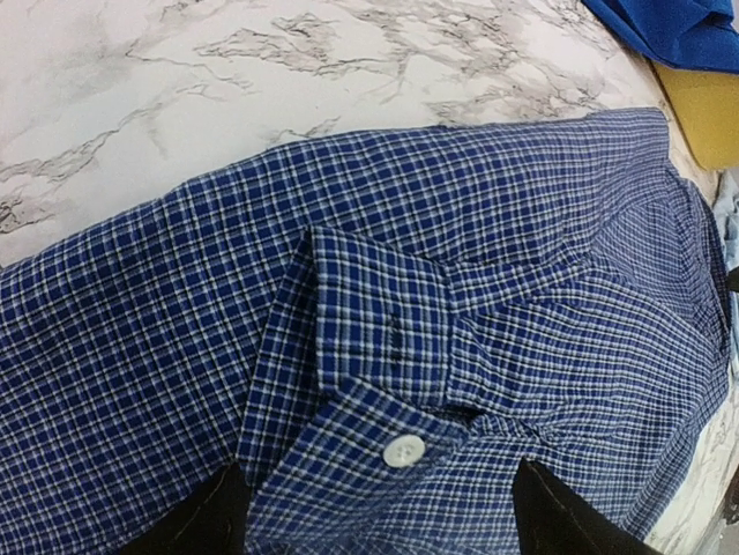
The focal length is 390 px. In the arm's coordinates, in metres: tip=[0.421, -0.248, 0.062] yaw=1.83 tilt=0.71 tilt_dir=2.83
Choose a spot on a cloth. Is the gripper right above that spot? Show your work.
Cloth: pixel (501, 294)
Spot straight below the gripper: (345, 461)
Gap right in the image ≈ 0.069 m
Gap up in the image ≈ 0.057 m
Image right, in the arm's axes = (cos(yaw), sin(yaw)) = (cos(1.83), sin(1.83)) = (-0.256, 0.967)
Image up, in the arm's axes = (-sin(yaw), cos(yaw)) = (-0.967, -0.256)
Move = gap right * image right + gap up * image up = 0.069 * (-0.256, 0.967) + 0.057 * (-0.967, -0.256) = (-0.073, 0.052) m
Goal = tip + move = (0.421, -0.248) + (-0.073, 0.052) = (0.348, -0.196) m
Length of the move = sqrt((-0.073)^2 + 0.052^2) = 0.090 m
Lined up (within 0.02 m)? 0.090 >= 0.02, so no
